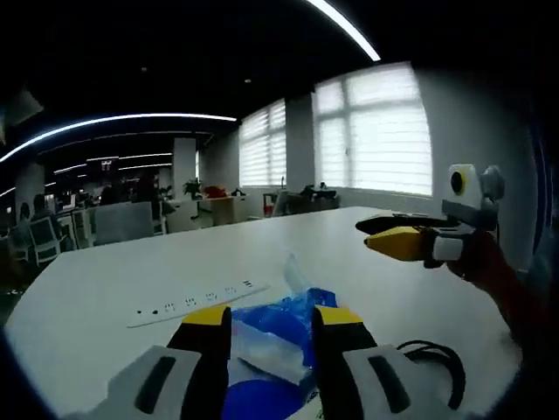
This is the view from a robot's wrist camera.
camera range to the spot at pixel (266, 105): 365 cm
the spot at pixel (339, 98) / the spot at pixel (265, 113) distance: 196 cm
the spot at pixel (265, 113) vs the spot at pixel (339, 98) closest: The spot at pixel (339, 98)
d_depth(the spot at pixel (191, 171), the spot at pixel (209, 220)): 159 cm
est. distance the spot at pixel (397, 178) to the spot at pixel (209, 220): 328 cm
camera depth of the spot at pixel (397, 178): 183 cm
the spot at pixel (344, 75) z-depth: 209 cm
